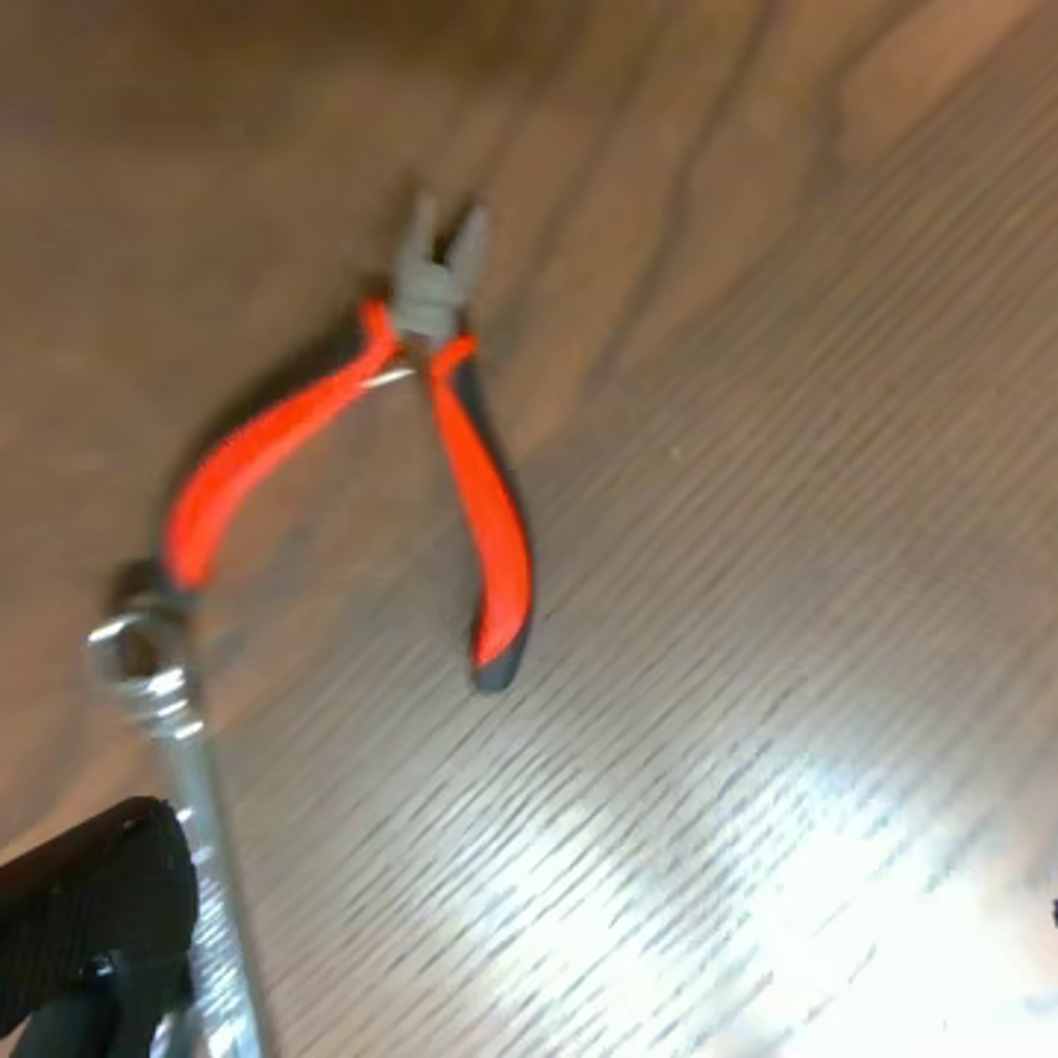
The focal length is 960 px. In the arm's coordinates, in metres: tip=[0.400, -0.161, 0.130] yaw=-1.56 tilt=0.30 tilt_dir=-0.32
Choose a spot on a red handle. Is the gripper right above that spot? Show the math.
Red handle: pixel (277, 430)
Spot straight below the gripper: (556, 590)
Error right in the image ≈ -0.061 m
Error up in the image ≈ 0.039 m
Image right, in the arm's axes = (cos(yaw), sin(yaw)) = (cos(-1.56), sin(-1.56)) = (0.011, -1.000)
Image up, in the arm's axes = (-sin(yaw), cos(yaw)) = (1.000, 0.011)
Move = error right × image right + error up × image up = -0.061 × (0.011, -1.000) + 0.039 × (1.000, 0.011) = (0.038, 0.061) m
Goal = tip + move = (0.400, -0.161) + (0.038, 0.061) = (0.438, -0.100) m
Length of the move = √(0.038² + 0.061²) = 0.072 m
Lined up (within 0.02 m)? 0.072 ≥ 0.02, so no
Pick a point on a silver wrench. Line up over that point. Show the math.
Silver wrench: pixel (133, 645)
Spot straight below the gripper: (556, 590)
Error right in the image ≈ -0.098 m
Error up in the image ≈ -0.012 m
Image right, in the arm's axes = (cos(yaw), sin(yaw)) = (cos(-1.56), sin(-1.56)) = (0.011, -1.000)
Image up, in the arm's axes = (-sin(yaw), cos(yaw)) = (1.000, 0.011)
Move = error right × image right + error up × image up = -0.098 × (0.011, -1.000) + (-0.012) × (1.000, 0.011) = (-0.013, 0.098) m
Goal = tip + move = (0.400, -0.161) + (-0.013, 0.098) = (0.387, -0.063) m
Length of the move = √((-0.013)² + 0.098²) = 0.099 m
Lined up already (within 0.02 m)? 0.099 ≥ 0.02, so no
